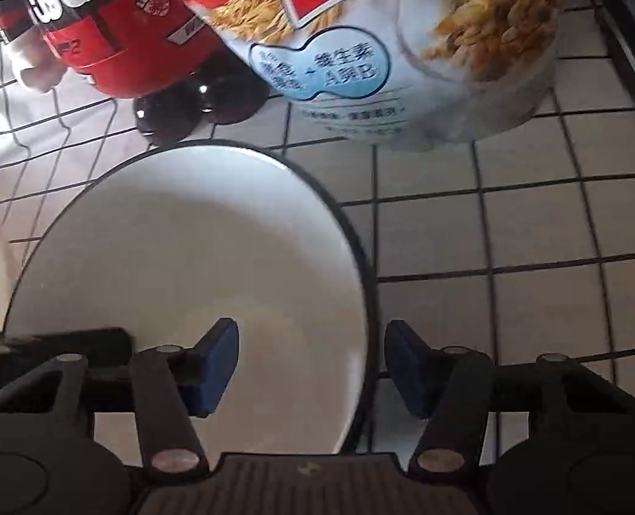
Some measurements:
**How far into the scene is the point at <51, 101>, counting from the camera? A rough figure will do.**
It's roughly 29 centimetres from the lens.

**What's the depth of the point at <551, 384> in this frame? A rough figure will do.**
That's 8 centimetres.

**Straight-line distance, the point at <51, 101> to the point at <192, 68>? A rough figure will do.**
roughly 16 centimetres

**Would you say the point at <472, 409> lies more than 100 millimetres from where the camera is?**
No.

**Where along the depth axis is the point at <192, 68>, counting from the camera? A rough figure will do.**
Estimated at 21 centimetres.

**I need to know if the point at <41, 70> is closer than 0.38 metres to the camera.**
Yes.

